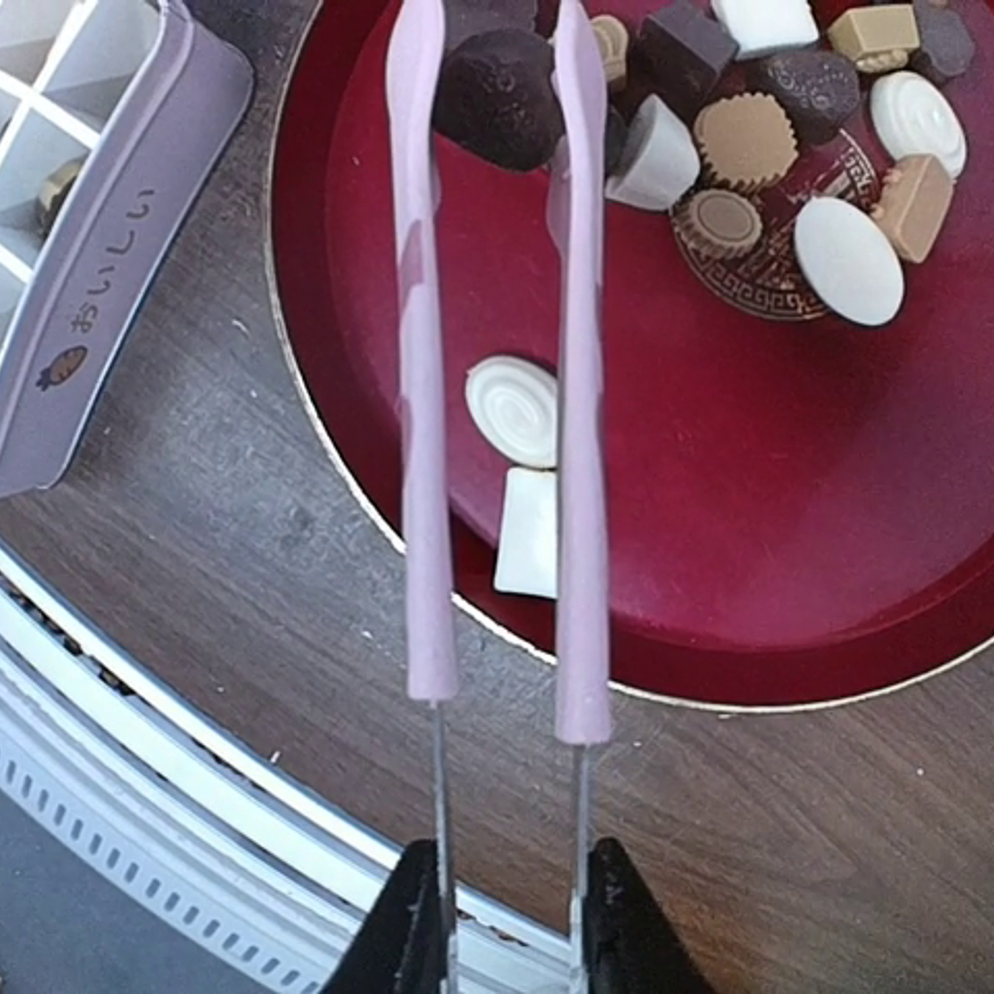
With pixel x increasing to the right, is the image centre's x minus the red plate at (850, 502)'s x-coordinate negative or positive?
negative
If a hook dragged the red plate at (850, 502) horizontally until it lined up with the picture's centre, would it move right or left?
left
